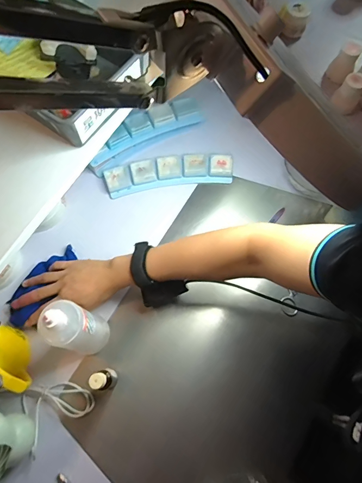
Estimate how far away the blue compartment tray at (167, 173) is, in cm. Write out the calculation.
Edges: (104, 182), (233, 164)
Physical span ~ 23.5 cm
Apparent span = sqrt((233 - 104)**2 + (182 - 164)**2) = 130 px
Focal length ~ 340 px
Distance from the camera = focal length * physical span / apparent span = 340 * 23.5 / 130 = 61.5 cm
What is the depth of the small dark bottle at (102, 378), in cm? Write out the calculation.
Edges: (88, 385), (117, 375)
Physical span ~ 4.2 cm
Apparent span = sqrt((117 - 88)**2 + (385 - 375)**2) = 31 px
Distance from the camera = focal length * physical span / apparent span = 340 * 4.2 / 31 = 46.1 cm
